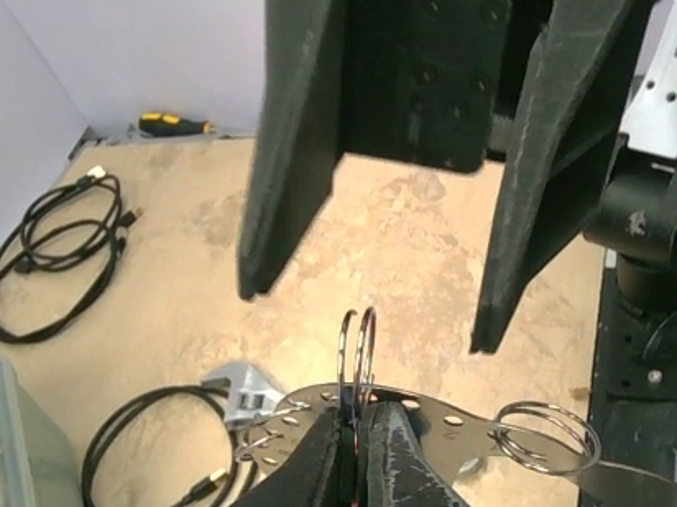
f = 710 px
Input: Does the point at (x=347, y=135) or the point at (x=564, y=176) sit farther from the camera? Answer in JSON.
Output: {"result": "point at (x=347, y=135)"}
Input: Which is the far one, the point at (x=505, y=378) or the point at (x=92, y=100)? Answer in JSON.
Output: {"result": "point at (x=92, y=100)"}
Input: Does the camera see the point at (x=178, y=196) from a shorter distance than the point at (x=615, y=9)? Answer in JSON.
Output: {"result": false}
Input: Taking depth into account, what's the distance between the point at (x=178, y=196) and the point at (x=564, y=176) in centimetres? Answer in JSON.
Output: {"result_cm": 75.1}
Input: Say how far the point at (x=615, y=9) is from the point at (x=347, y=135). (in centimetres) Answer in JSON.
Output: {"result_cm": 7.7}
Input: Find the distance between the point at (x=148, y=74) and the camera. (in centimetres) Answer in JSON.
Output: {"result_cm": 96.4}
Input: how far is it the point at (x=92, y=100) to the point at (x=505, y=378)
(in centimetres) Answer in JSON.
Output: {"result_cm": 74.7}
